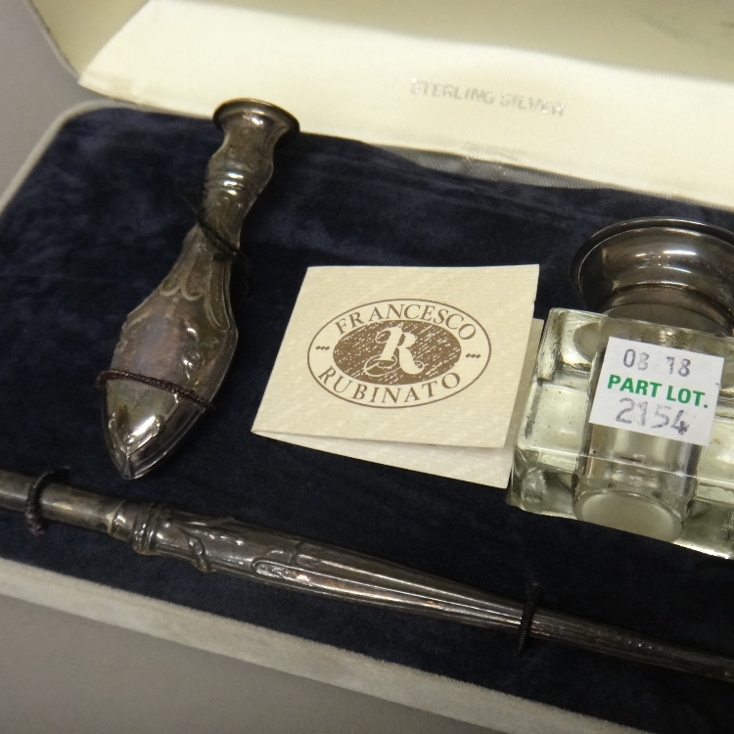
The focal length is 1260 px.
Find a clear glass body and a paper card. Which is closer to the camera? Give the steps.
Clear glass body: pixel (641, 460), depth ≈ 20.9 cm
Paper card: pixel (439, 456), depth ≈ 23.4 cm
Comparison: 20.9 < 23.4
Answer: clear glass body
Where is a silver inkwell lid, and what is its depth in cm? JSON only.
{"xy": [681, 278], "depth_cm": 21.6}
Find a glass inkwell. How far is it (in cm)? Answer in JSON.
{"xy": [658, 389], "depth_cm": 20.9}
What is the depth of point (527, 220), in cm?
26.8
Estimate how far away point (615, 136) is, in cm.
27.6
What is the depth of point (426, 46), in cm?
28.6
